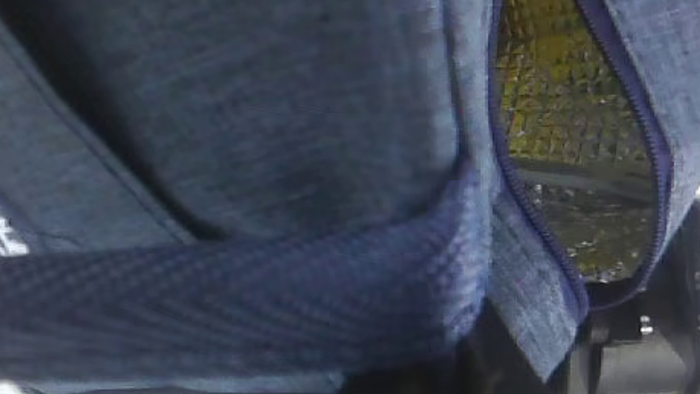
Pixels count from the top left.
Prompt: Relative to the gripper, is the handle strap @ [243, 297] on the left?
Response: Yes

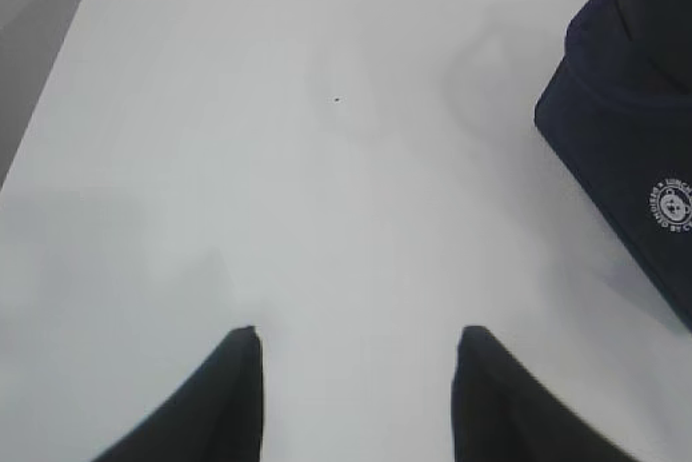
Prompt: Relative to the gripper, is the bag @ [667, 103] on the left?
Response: No

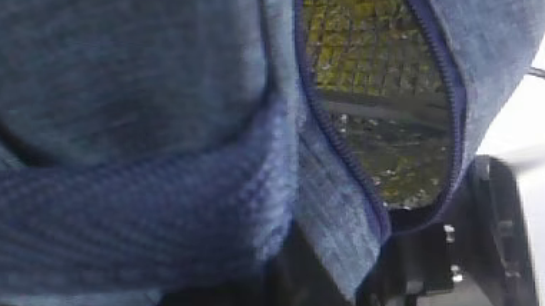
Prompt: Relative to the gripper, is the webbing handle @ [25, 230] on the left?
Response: Yes

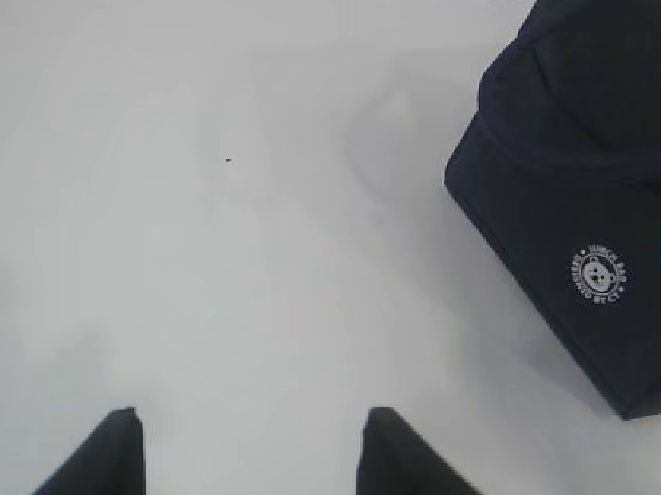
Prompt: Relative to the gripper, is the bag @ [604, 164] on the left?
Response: No

